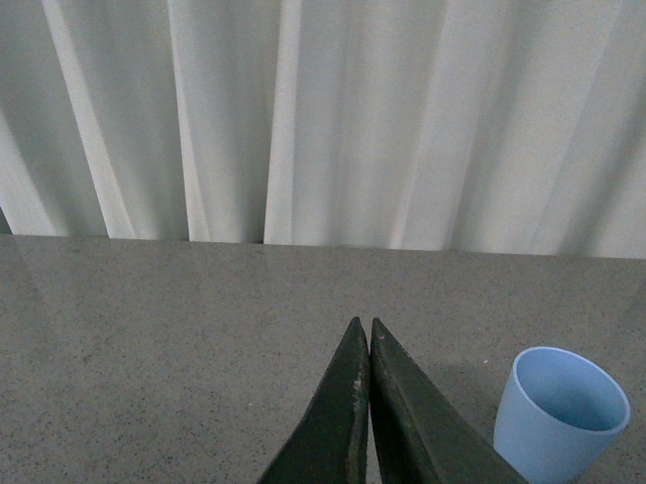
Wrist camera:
Report the depth value at the spot at <224, 464>. Roughly is fine. Answer: 13in
How far does the camera sit from the spot at <159, 56>? Roughly is fine. Answer: 21in
What is the direct line distance between the spot at <80, 32> and the spot at <289, 28>? Roughly is fine. Answer: 10in
Report the depth value at the spot at <105, 128>. Roughly is fine. Answer: 21in
Between the spot at <37, 333> and the spot at <370, 230>, which is at greater depth? Answer: the spot at <370, 230>
What depth does the camera see the spot at <80, 32> at? Roughly is fine. Answer: 19in
